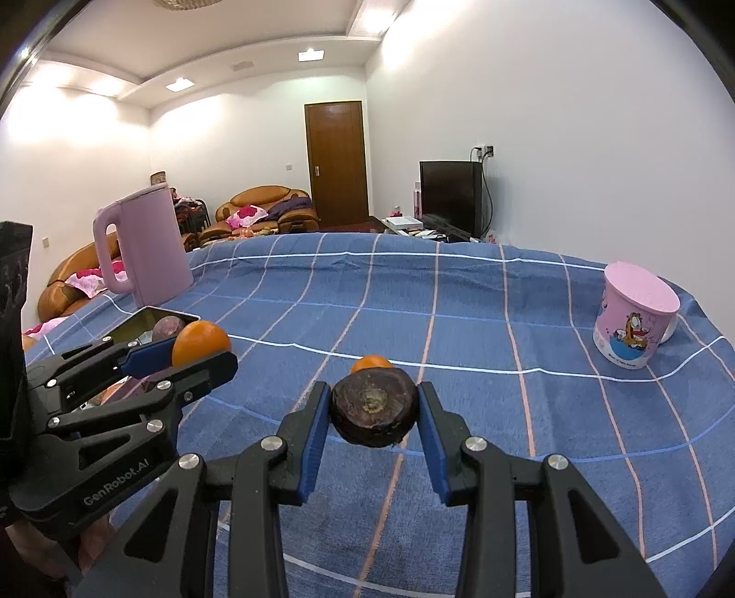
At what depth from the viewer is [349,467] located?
0.535ft

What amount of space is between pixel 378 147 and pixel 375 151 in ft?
0.649

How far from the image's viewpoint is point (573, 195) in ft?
2.839

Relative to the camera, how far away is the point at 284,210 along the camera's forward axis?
3.306 metres

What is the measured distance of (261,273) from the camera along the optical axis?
0.434 meters

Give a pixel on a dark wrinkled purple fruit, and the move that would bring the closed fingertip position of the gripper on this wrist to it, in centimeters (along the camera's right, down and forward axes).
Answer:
[375, 408], offset (0.1, -0.1, -2.5)

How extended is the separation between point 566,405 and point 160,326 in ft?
1.306

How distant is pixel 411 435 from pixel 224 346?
13.4 centimetres

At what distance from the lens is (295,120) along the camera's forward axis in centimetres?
341.8

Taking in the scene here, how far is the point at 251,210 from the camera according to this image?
321.6cm

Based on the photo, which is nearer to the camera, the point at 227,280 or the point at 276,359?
the point at 276,359

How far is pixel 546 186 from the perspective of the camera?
1005 mm

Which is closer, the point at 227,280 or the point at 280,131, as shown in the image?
the point at 227,280

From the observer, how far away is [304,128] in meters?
3.514

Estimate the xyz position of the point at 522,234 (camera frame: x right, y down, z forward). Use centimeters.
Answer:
(78.5, -42.2, 126.9)

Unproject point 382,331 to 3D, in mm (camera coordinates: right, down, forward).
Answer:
(13, 17, 301)

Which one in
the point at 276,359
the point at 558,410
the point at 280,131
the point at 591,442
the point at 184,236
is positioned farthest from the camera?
the point at 280,131

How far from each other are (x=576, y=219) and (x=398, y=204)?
8.060 feet
